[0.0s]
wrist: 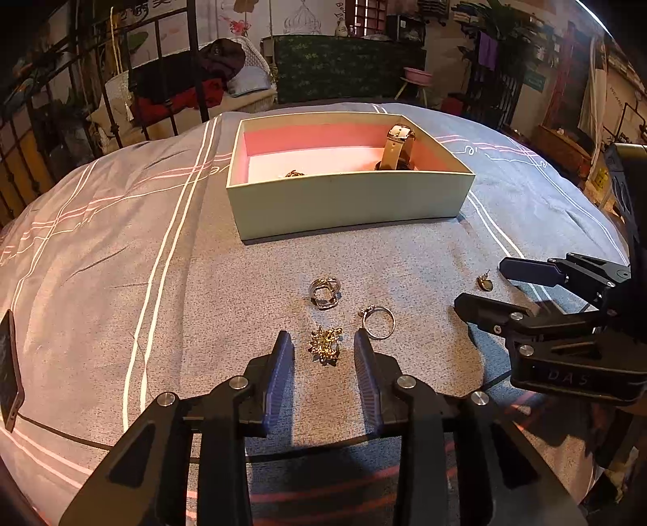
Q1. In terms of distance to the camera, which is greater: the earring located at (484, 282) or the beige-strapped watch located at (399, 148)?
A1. the beige-strapped watch

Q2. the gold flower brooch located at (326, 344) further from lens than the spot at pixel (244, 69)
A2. no

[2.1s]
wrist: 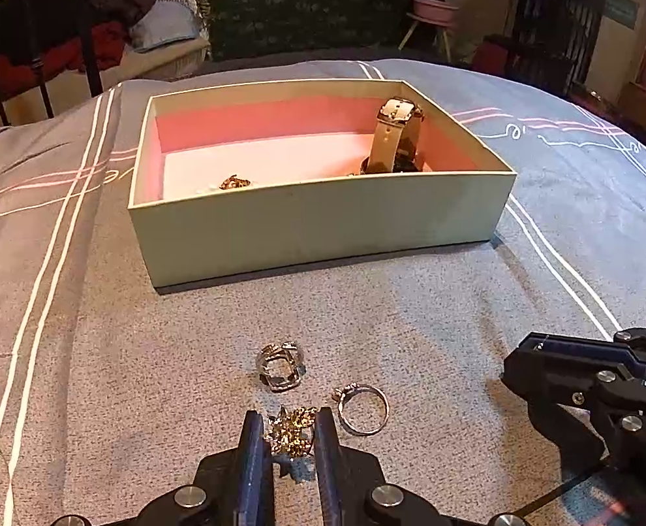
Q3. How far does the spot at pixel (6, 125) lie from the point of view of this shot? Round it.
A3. 68 cm

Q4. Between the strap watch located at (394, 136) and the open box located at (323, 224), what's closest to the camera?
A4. the open box

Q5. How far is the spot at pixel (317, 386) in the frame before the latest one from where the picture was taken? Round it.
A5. 11 cm

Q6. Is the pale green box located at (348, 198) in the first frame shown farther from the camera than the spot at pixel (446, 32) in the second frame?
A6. no

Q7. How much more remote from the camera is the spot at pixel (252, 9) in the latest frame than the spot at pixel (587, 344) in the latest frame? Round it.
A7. 192 cm

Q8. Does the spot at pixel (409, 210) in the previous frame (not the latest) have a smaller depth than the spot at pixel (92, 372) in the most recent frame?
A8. no

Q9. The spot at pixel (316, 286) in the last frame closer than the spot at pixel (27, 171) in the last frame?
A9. yes

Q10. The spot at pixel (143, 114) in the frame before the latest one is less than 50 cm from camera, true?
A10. no

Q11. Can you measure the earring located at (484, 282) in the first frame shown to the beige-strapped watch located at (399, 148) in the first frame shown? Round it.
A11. 14 cm

